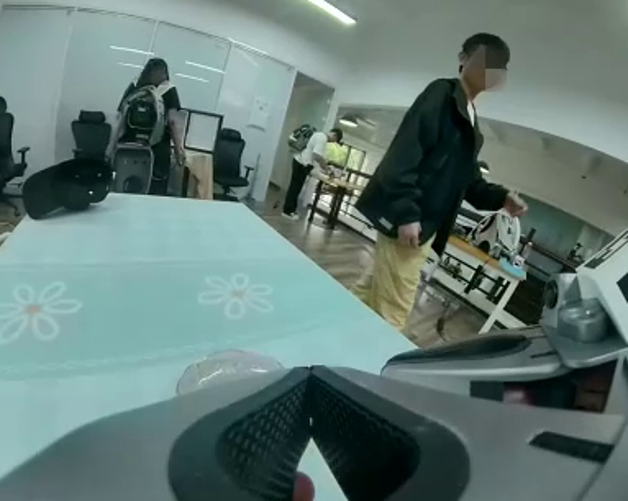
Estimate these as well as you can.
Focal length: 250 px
Along the viewing direction, how far away is the point at (266, 153)? Close to 3.50 m.
From this vantage point, how far off is the person at (441, 190)? The depth is 0.86 m.
How far is the point at (340, 99) away from the plate at (227, 367)? It comes to 4.37 m.
Which is farther out, the point at (207, 118) or the plate at (227, 367)? The point at (207, 118), it's more distant.
Check whether the distance from the camera to the point at (346, 274) exceeds 1 m. yes
